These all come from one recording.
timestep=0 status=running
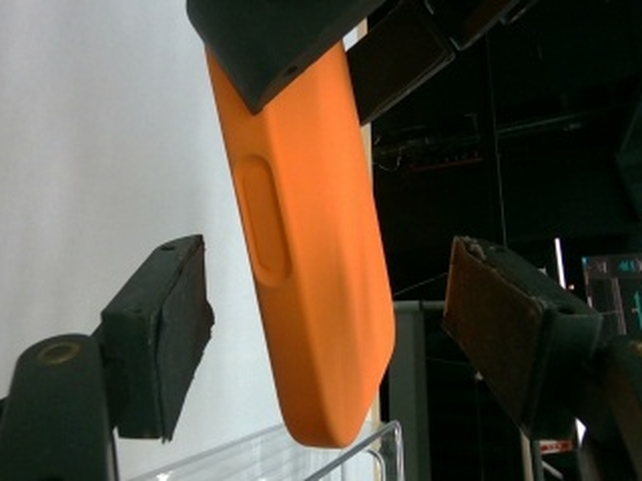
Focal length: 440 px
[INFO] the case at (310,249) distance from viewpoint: 8.6 centimeters.
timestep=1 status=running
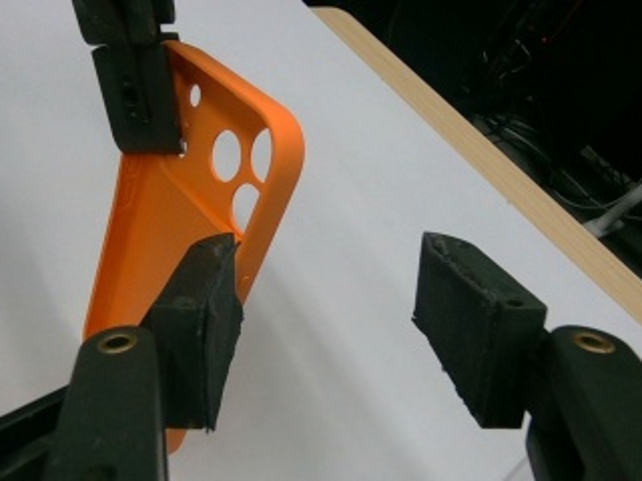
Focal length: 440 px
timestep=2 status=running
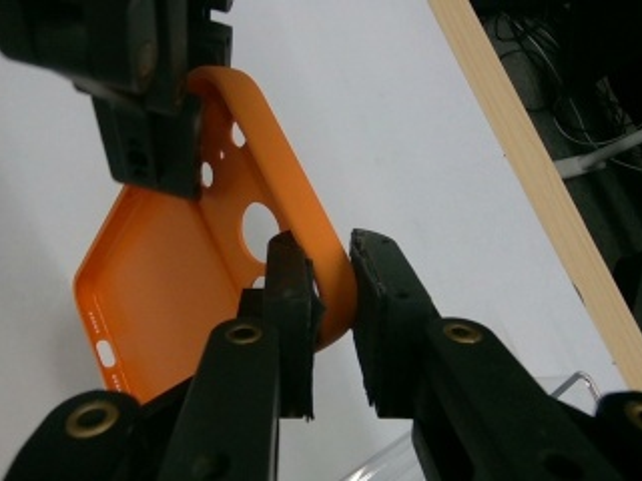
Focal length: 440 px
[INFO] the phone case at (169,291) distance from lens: 15.7 centimeters.
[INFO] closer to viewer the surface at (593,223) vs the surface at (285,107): The surface at (285,107).
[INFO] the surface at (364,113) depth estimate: 34.6 centimeters.
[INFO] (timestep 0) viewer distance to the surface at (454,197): 186.2 centimeters.
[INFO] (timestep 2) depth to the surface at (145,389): 18.6 centimeters.
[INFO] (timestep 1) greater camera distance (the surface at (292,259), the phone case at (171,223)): The surface at (292,259).
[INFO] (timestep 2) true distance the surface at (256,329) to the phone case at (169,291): 9.9 centimeters.
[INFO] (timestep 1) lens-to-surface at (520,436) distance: 27.2 centimeters.
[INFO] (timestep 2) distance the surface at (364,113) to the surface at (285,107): 6.8 centimeters.
